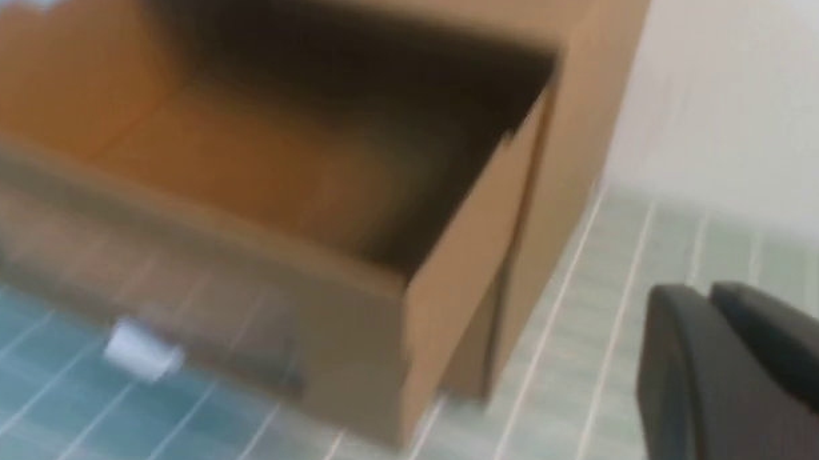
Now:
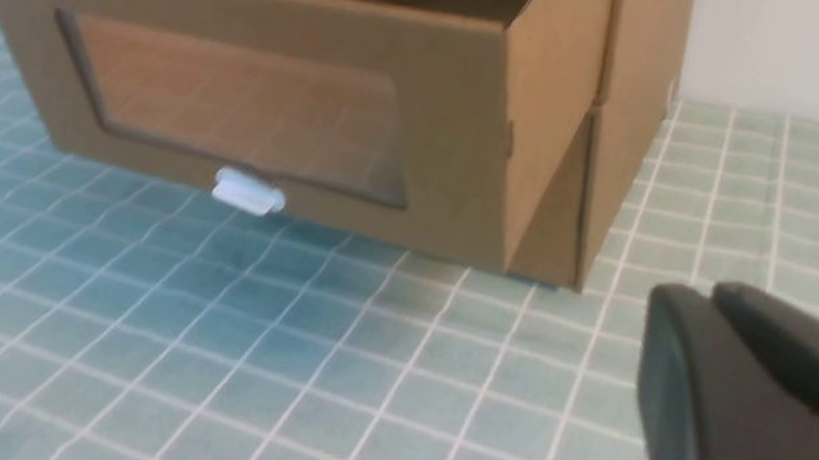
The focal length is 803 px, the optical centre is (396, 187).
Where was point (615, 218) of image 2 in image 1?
[526, 323]
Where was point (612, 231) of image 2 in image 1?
[523, 339]
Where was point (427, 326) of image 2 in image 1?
[329, 446]
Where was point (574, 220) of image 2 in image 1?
[481, 353]
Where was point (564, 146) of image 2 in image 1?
[472, 313]
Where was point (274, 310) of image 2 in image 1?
[174, 417]
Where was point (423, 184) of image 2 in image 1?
[319, 386]
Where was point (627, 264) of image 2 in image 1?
[533, 380]
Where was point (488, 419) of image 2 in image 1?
out of view
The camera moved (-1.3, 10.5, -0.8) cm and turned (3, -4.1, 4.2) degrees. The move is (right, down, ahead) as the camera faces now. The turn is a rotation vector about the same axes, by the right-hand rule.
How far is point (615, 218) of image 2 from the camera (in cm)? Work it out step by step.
In image 1: (526, 323)
Lens distortion: small
With the camera's turn undone = (526, 323) rotated by (-3, 4.1, -4.2) degrees = (599, 357)
Disparity in y = 357 - 218 = 139 px
Pixels from centre = 357 - 187 = 170 px
Depth = (focal length * move down - pixels from centre * move ahead) / disparity = (803 * 10.5 - 170 * (-0.8)) / 139 = (8431.5 - (-136)) / 139 = 8567.5 / 139 = 61.6 cm
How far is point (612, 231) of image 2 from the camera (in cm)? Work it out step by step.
In image 1: (523, 339)
Lens distortion: small
With the camera's turn undone = (523, 339) rotated by (-3, 4.1, -4.2) degrees = (597, 373)
Disparity in y = 373 - 231 = 142 px
Pixels from centre = 373 - 187 = 186 px
Depth = (focal length * move down - pixels from centre * move ahead) / disparity = (803 * 10.5 - 186 * (-0.8)) / 142 = (8431.5 - (-148.8)) / 142 = 8580.3 / 142 = 60.4 cm
